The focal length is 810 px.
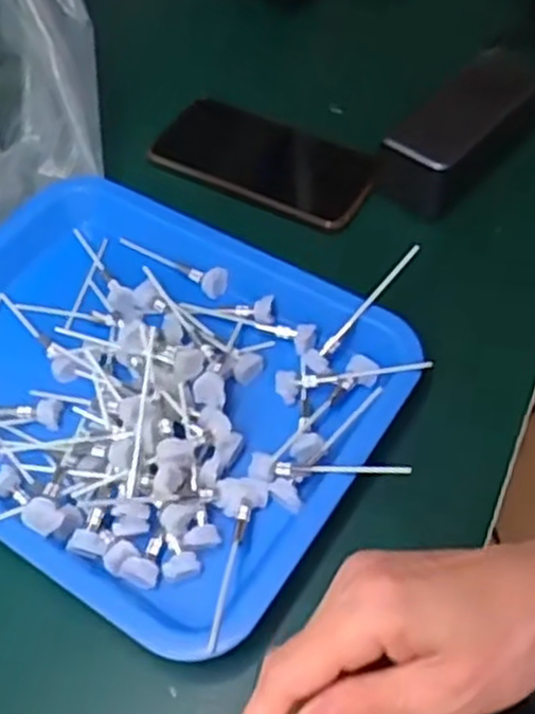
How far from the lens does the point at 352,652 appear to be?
0.929 ft

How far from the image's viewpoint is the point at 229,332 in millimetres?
503

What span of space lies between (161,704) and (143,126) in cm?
46.9

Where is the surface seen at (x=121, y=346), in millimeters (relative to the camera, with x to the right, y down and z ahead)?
(-85, -6, 468)

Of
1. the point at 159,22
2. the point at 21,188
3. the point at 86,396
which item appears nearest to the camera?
the point at 86,396

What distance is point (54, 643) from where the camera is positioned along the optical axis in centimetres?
39.2

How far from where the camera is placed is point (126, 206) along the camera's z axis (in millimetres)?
538

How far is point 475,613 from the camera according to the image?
0.28 meters

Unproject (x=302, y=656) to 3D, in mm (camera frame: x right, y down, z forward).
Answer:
(12, 105, 287)

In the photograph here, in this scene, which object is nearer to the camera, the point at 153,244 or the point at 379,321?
the point at 379,321

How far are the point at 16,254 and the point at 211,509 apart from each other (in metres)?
0.24

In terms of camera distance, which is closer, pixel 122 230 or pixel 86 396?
pixel 86 396

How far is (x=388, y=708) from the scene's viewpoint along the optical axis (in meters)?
0.28

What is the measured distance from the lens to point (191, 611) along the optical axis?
0.40 meters

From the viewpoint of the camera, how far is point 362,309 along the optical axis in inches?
18.49

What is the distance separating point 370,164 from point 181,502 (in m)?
0.30

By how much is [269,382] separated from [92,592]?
16.1 centimetres

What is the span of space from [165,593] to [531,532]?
107.1 cm

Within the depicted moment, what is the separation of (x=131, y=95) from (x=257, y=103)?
11.0 centimetres

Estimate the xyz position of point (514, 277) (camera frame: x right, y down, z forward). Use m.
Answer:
(0.163, -0.053, 0.533)

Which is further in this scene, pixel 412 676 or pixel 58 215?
pixel 58 215

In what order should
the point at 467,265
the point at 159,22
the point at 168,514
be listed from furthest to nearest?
the point at 159,22 > the point at 467,265 > the point at 168,514

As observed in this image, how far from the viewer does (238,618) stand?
38.8 centimetres
